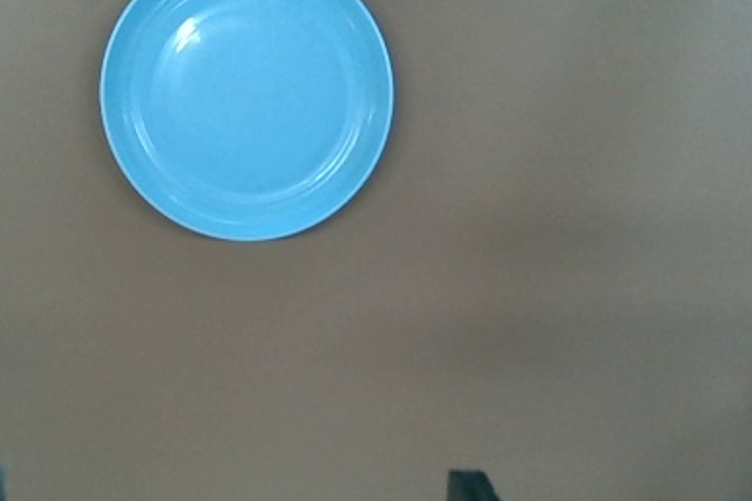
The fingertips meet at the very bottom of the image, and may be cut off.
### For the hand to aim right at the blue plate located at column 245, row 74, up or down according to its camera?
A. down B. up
B

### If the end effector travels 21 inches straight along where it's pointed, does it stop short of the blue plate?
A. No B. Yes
A

